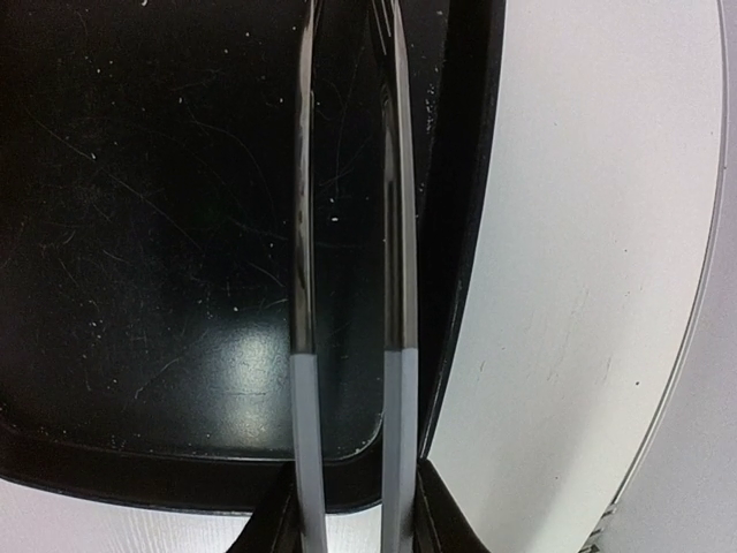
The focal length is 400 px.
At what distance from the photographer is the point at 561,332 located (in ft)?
0.650

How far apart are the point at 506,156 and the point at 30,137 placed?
0.207 m

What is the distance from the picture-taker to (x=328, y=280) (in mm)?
161

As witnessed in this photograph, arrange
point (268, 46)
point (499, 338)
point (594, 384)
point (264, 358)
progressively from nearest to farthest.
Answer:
point (268, 46)
point (264, 358)
point (499, 338)
point (594, 384)

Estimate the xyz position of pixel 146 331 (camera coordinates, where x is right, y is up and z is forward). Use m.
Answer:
(-0.089, -0.023, 0.148)

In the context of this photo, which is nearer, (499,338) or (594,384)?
(499,338)

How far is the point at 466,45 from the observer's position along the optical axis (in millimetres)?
136

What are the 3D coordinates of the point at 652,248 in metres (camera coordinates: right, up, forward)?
(0.184, 0.018, 0.203)

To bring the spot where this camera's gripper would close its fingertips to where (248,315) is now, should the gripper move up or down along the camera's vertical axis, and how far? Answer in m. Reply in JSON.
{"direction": "up", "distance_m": 0.037}

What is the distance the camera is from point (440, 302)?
15.7 cm

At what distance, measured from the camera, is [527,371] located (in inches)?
7.83

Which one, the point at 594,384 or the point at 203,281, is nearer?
the point at 203,281

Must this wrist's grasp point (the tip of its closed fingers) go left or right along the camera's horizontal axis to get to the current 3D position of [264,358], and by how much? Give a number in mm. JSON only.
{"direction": "left", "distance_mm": 40}

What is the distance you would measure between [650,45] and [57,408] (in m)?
0.385

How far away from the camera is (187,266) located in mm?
146

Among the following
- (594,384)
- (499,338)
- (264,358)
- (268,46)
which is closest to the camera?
(268,46)

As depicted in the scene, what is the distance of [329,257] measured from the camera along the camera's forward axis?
15.8 centimetres

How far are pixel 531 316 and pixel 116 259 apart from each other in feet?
0.637

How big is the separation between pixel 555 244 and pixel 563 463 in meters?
0.160

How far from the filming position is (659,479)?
0.901 ft

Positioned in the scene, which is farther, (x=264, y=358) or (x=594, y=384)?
(x=594, y=384)

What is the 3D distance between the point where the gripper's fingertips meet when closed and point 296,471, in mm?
21

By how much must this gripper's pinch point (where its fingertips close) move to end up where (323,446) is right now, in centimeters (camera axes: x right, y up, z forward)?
(-1.8, -3.0, 8.7)

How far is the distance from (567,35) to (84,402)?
0.974ft

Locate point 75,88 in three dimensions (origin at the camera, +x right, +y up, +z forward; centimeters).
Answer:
(-11.3, 7.5, 11.7)

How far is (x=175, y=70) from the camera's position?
126 mm

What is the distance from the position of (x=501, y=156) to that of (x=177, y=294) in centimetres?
15.1
